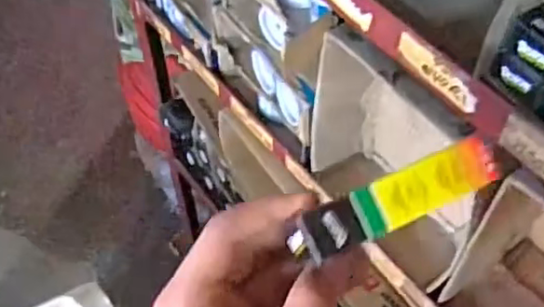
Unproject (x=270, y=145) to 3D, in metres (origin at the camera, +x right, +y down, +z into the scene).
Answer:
(-0.002, -0.011, 0.814)

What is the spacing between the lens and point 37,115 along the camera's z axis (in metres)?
1.82

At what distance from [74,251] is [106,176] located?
0.23 metres

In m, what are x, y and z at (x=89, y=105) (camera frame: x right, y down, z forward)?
(-0.529, -0.138, 1.861)

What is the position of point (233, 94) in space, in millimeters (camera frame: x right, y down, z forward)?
(-50, -77, 838)

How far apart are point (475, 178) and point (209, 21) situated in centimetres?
54.9

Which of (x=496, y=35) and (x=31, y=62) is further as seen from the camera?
(x=31, y=62)

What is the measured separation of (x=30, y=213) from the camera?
1769 mm

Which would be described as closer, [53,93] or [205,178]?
[205,178]

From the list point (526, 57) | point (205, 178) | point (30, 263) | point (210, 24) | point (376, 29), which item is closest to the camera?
point (526, 57)

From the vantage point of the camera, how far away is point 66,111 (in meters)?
1.85

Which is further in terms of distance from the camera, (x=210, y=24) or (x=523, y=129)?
(x=210, y=24)

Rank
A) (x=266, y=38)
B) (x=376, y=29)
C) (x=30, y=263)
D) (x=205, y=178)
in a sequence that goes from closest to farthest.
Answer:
1. (x=376, y=29)
2. (x=266, y=38)
3. (x=205, y=178)
4. (x=30, y=263)

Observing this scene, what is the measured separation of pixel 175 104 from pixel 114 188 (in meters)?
0.81

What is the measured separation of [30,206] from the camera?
1.77 metres

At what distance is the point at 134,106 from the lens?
4.755ft

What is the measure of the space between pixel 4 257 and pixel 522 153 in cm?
153.4

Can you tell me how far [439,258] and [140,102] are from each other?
0.90 m

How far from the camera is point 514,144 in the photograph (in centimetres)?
43.1

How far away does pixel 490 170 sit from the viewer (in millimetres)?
307

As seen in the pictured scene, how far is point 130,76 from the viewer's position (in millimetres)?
1400

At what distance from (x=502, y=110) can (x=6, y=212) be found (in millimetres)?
1583

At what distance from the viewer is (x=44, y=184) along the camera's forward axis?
179.8 centimetres
